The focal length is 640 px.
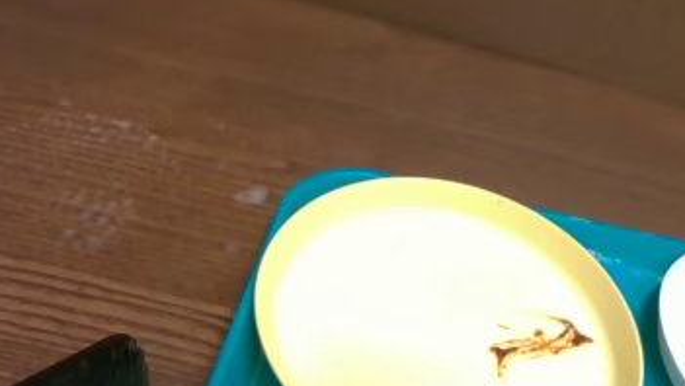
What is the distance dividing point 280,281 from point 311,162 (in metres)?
0.120

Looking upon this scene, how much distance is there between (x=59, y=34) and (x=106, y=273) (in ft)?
0.799

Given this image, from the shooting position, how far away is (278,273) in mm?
309

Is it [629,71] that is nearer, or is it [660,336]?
[660,336]

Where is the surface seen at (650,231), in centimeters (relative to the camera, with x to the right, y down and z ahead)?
(21.1, 2.7, 41.0)

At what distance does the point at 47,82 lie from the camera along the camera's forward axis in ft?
1.430

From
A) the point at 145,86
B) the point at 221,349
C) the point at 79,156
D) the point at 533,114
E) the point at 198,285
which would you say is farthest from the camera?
the point at 533,114

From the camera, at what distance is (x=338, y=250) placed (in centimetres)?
33.7

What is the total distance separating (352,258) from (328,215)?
26 mm

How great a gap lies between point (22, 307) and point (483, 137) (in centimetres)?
30.7

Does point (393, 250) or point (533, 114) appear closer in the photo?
point (393, 250)

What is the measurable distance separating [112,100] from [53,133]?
0.157ft

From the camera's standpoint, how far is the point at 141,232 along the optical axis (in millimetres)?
344

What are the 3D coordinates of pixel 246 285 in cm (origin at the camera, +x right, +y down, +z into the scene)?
(-4.5, 4.5, 32.6)

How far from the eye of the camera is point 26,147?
0.383 meters

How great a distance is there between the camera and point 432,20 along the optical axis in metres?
0.599

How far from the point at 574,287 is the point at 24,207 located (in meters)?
0.286

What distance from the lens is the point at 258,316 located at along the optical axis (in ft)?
0.925

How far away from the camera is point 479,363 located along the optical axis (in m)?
0.297

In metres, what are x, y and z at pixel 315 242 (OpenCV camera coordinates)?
(-0.012, 0.025, 0.333)

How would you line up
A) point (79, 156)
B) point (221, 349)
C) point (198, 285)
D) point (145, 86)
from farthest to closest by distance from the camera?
point (145, 86)
point (79, 156)
point (198, 285)
point (221, 349)

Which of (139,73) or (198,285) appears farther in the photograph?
(139,73)

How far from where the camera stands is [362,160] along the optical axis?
422 millimetres
